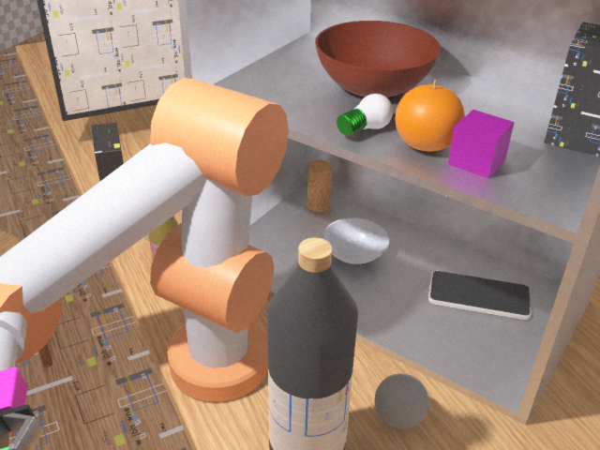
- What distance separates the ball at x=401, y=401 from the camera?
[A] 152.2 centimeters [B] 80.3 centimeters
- B
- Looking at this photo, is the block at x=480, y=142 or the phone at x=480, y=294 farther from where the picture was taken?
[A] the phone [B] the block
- A
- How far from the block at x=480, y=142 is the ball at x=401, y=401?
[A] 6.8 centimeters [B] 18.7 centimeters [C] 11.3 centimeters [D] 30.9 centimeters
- D
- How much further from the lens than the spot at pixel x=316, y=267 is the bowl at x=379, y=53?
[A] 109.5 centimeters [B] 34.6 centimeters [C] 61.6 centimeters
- B
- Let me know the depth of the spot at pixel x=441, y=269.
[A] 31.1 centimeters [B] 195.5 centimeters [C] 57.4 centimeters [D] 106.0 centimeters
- D
